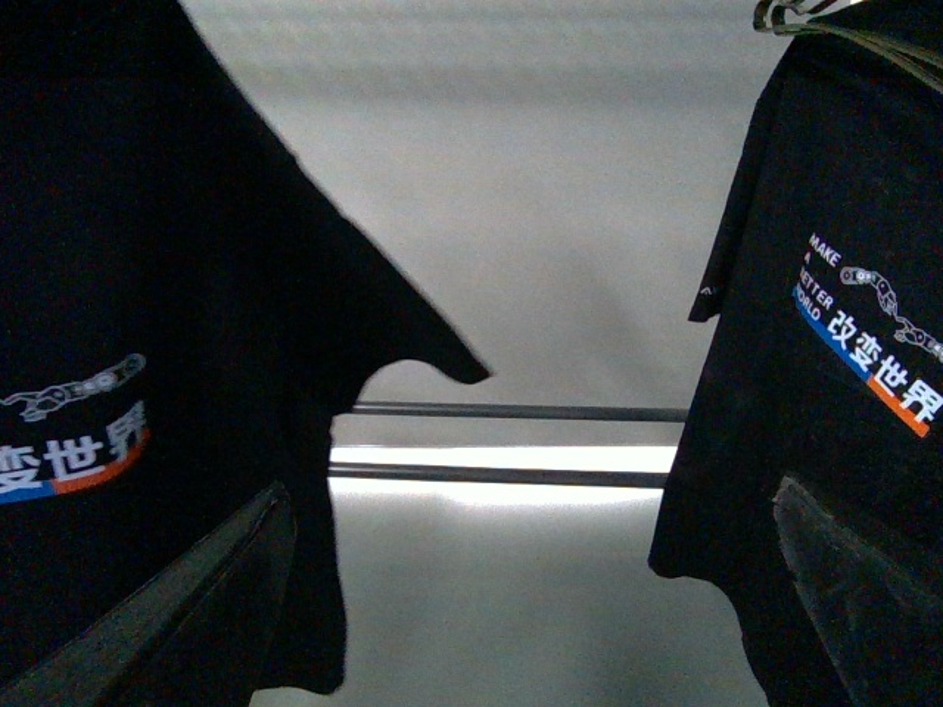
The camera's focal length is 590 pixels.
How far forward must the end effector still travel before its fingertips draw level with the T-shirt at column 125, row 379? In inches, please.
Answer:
8 in
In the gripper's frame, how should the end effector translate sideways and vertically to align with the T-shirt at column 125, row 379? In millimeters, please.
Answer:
left: 212 mm, down: 112 mm
